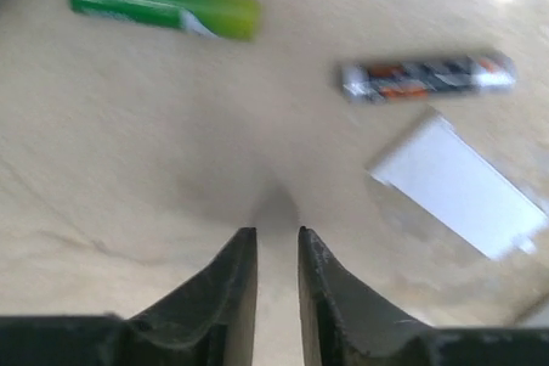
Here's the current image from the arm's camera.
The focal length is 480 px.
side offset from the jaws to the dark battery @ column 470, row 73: right 5.1 centimeters
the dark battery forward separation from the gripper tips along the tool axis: 2.0 centimeters
